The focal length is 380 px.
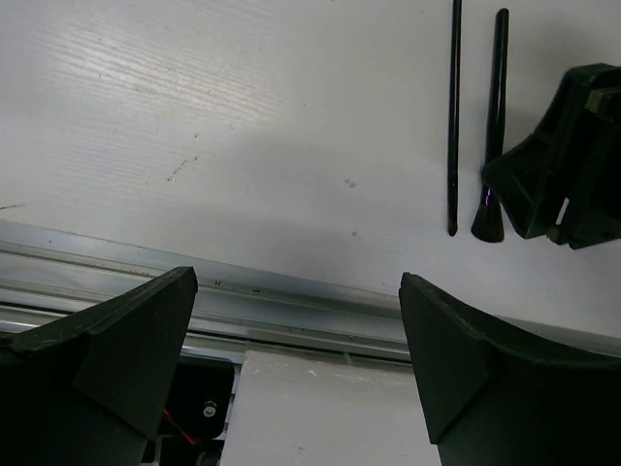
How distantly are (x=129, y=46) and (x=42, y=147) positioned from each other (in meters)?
0.090

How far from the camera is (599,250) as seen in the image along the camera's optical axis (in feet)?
1.117

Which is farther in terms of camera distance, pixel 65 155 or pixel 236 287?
pixel 236 287

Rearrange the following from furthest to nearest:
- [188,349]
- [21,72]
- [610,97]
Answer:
[188,349], [21,72], [610,97]

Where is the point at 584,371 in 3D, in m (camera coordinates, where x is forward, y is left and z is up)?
(0.049, -0.036, -0.018)

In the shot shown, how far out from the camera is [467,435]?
8.5cm

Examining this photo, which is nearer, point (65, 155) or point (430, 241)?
point (65, 155)

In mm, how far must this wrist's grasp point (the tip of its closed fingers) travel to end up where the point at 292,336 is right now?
200

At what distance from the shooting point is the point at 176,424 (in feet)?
1.040

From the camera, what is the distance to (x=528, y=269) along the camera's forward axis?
335 mm

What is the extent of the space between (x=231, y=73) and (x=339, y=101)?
3.07 inches

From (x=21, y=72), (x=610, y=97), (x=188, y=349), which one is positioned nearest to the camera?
(x=610, y=97)

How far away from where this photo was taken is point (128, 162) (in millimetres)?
265

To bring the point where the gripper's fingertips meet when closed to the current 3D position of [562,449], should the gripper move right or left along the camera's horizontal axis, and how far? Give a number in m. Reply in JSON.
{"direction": "right", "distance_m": 0.045}

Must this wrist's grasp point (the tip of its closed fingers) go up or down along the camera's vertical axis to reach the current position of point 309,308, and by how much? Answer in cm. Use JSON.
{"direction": "down", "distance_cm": 4.5}

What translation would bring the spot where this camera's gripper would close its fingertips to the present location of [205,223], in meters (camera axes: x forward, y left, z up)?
(0.135, 0.072, 0.026)

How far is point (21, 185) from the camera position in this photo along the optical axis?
0.850 feet

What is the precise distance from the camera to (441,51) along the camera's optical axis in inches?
10.92

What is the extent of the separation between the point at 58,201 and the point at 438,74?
11.35 inches

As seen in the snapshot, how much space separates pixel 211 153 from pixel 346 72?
11.3cm

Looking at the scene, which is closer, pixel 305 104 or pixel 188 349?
pixel 305 104

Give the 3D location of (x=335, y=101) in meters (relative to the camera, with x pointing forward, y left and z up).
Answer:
(0.275, -0.018, 0.098)

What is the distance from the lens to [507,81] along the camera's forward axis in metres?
0.290

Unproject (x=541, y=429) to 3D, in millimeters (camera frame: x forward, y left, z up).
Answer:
(61, -37, -31)

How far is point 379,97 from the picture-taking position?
0.279 metres

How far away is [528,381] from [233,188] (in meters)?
0.245
